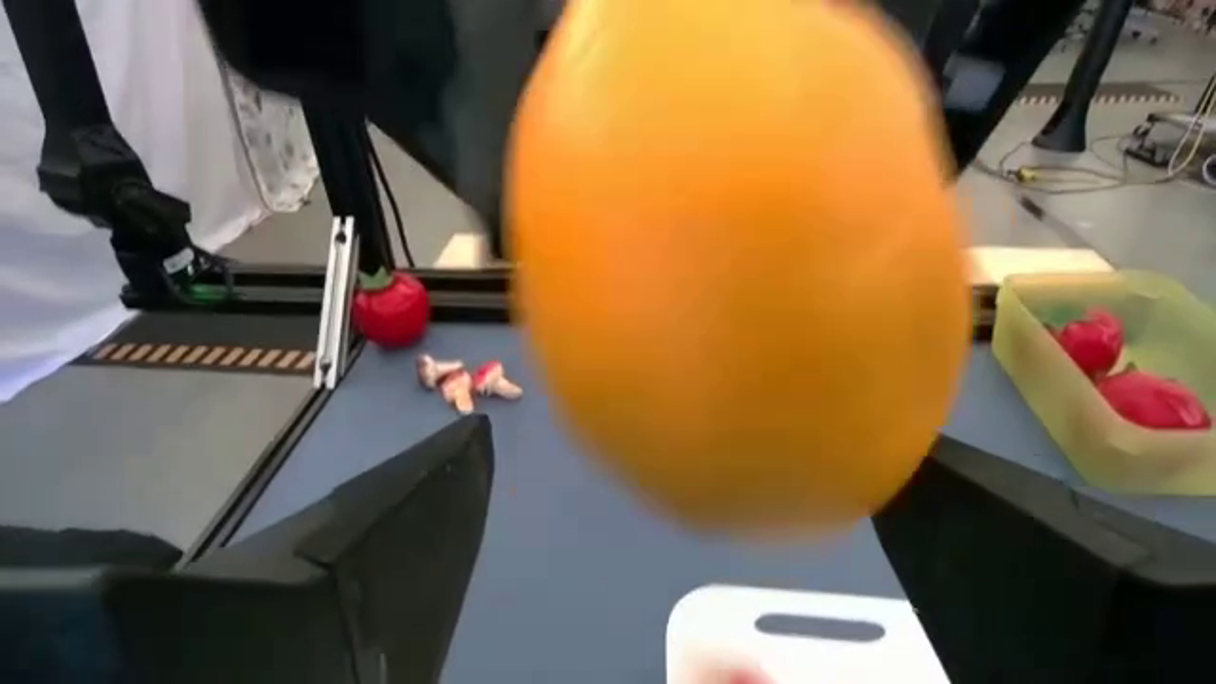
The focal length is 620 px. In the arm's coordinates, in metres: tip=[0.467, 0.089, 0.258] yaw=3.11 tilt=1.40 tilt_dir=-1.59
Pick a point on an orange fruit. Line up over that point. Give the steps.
Orange fruit: pixel (745, 293)
Where the gripper would land: below the picture
Gap right in the picture ≈ 0.005 m
Gap up in the picture ≈ -0.027 m (as if seen from straight overhead; perspective puts the point's pixel above the landing spot)
Picture right, in the arm's axes = (cos(yaw), sin(yaw)) = (cos(3.11), sin(3.11)) = (-1.000, 0.032)
Picture up, in the arm's axes = (-sin(yaw), cos(yaw)) = (-0.032, -1.000)
Move = gap right · picture right + gap up · picture up = 0.005 · (-1.000, 0.032) + (-0.027) · (-0.032, -1.000) = (-0.004, 0.027) m
Target = tip + move = (0.467, 0.089) + (-0.004, 0.027) = (0.463, 0.116) m
Length of the move = √((-0.004)² + 0.027²) = 0.027 m
Lined up before the move (within 0.02 m)? 0.027 ≥ 0.02, so no
